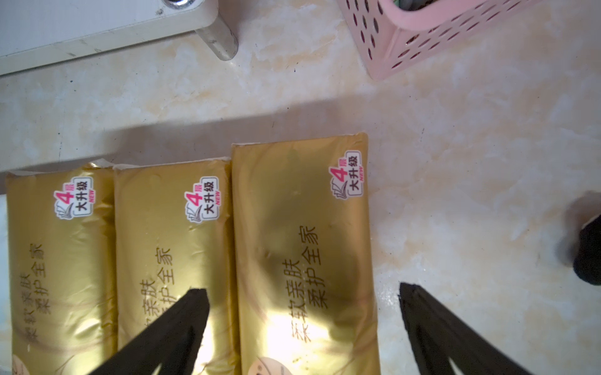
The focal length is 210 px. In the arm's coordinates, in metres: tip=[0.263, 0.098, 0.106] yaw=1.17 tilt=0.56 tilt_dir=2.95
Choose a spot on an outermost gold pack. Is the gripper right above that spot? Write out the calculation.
Outermost gold pack: pixel (299, 184)
Where the gripper would land: (308, 286)
Gap right in the picture ≈ -0.005 m
Gap up in the picture ≈ 0.053 m
Picture right, in the arm's axes = (cos(yaw), sin(yaw)) = (cos(1.17), sin(1.17)) = (0.390, 0.921)
Picture up, in the arm's axes = (-sin(yaw), cos(yaw)) = (-0.921, 0.390)
Move = gap right * picture right + gap up * picture up = -0.005 * (0.390, 0.921) + 0.053 * (-0.921, 0.390) = (-0.051, 0.016) m
Goal = tip + move = (0.263, 0.098) + (-0.051, 0.016) = (0.212, 0.114) m
Distance to move = sqrt((-0.051)^2 + 0.016^2) = 0.053 m
Lined up (within 0.02 m)? 0.053 >= 0.02, so no
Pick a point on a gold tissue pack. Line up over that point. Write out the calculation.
Gold tissue pack: pixel (172, 199)
Where the gripper would land: (308, 286)
Gap right in the picture ≈ -0.084 m
Gap up in the picture ≈ 0.045 m
Picture right, in the arm's axes = (cos(yaw), sin(yaw)) = (cos(1.17), sin(1.17)) = (0.390, 0.921)
Picture up, in the arm's axes = (-sin(yaw), cos(yaw)) = (-0.921, 0.390)
Move = gap right * picture right + gap up * picture up = -0.084 * (0.390, 0.921) + 0.045 * (-0.921, 0.390) = (-0.074, -0.060) m
Goal = tip + move = (0.263, 0.098) + (-0.074, -0.060) = (0.189, 0.038) m
Distance to move = sqrt((-0.074)^2 + (-0.060)^2) = 0.095 m
Lined up already (within 0.02 m)? 0.095 >= 0.02, so no
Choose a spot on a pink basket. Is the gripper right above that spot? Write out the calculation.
Pink basket: pixel (399, 37)
Where the gripper would land: (308, 286)
Gap right in the picture ≈ 0.053 m
Gap up in the picture ≈ 0.136 m
Picture right, in the arm's axes = (cos(yaw), sin(yaw)) = (cos(1.17), sin(1.17)) = (0.390, 0.921)
Picture up, in the arm's axes = (-sin(yaw), cos(yaw)) = (-0.921, 0.390)
Move = gap right * picture right + gap up * picture up = 0.053 * (0.390, 0.921) + 0.136 * (-0.921, 0.390) = (-0.105, 0.102) m
Goal = tip + move = (0.263, 0.098) + (-0.105, 0.102) = (0.158, 0.200) m
Distance to move = sqrt((-0.105)^2 + 0.102^2) = 0.146 m
Lined up (within 0.02 m)? 0.146 >= 0.02, so no
